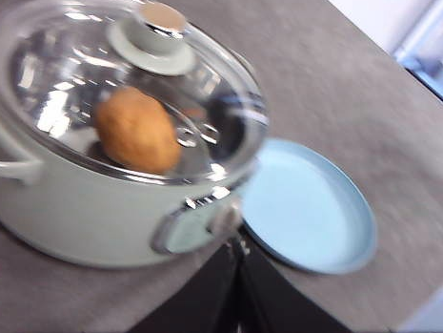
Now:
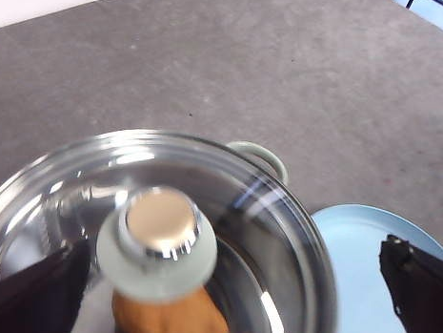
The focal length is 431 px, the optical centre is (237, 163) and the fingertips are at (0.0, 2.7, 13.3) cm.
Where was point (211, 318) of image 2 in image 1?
[170, 137]
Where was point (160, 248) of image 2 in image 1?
[156, 26]
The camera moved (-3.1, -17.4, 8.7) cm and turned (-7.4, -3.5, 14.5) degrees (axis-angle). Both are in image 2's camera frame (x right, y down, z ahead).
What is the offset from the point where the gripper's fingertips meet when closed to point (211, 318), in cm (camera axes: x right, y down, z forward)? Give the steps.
Match in image 1: (170, 137)
Lens distortion: small
Corrected for the turn = (170, 137) rotated by (7.4, 3.5, -14.5) degrees = (184, 96)
Parallax in y = 96 − 318 = -222 px
Pixels from centre = 96 − 163 = -67 px
Depth = (focal length × move down − pixels from centre × move ahead) ÷ parallax = (431 × (-17.4) − (-67) × 8.7) ÷ (-222) = (-7499.4 − (-582.9)) ÷ (-222) = -6916.5 ÷ (-222) = 31.2 cm
Right of the camera = (x − centre x) × depth ÷ focal length = (211 − 237) × 31.2 ÷ 431 = -1.9 cm
Down from the camera = (y − centre y) × depth ÷ focal length = (318 − 163) × 31.2 ÷ 431 = 11.2 cm
From the fingertips = (right, down, depth) − fingertips = (-1.9, 11.2, 31.2) − (0.0, 2.7, 13.3) = (-1.9, 8.5, 17.9) cm
Is that point where the fingertips would close? no
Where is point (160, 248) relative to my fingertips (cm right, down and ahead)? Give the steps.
Match in image 1: (156, 26)
Lens distortion: small
Corrected for the turn = (156, 26) rotated by (7.4, 3.5, -14.5) degrees = (140, -13)
Parallax in y = -13 − 248 = -261 px
Pixels from centre = -13 − 163 = -176 px
Depth = (focal length × move down − pixels from centre × move ahead) ÷ parallax = (431 × (-17.4) − (-176) × 8.7) ÷ (-261) = (-7499.4 − (-1531.2)) ÷ (-261) = -5968.2 ÷ (-261) = 22.9 cm
Right of the camera = (x − centre x) × depth ÷ focal length = (160 − 237) × 22.9 ÷ 431 = -4.1 cm
Down from the camera = (y − centre y) × depth ÷ focal length = (248 − 163) × 22.9 ÷ 431 = 4.5 cm
From the fingertips = (right, down, depth) − fingertips = (-4.1, 4.5, 22.9) − (0.0, 2.7, 13.3) = (-4.1, 1.8, 9.6) cm
Is that point where the fingertips would close? no
